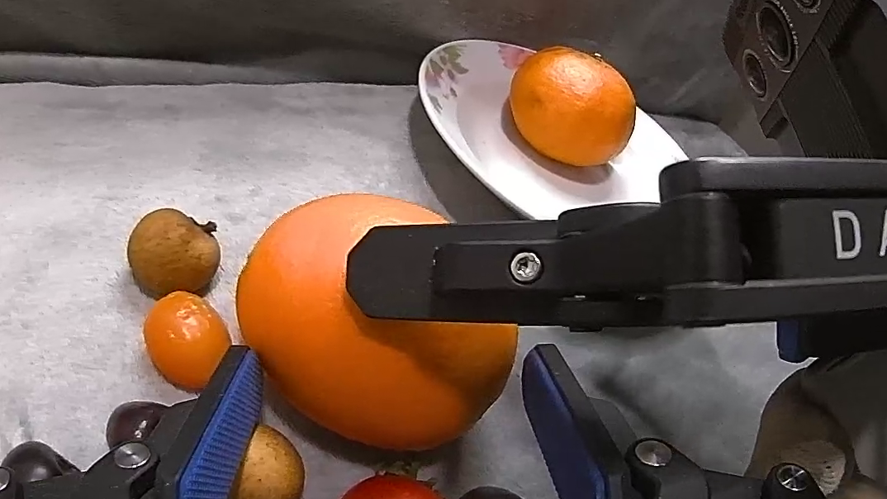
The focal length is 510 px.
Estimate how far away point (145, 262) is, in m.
0.139
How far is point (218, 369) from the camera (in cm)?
10.4
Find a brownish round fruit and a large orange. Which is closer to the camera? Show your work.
Brownish round fruit: pixel (171, 252), depth ≈ 14.0 cm
Large orange: pixel (382, 382), depth ≈ 10.7 cm
Depths: 10.7 < 14.0
Closer: large orange
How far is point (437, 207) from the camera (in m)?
0.218
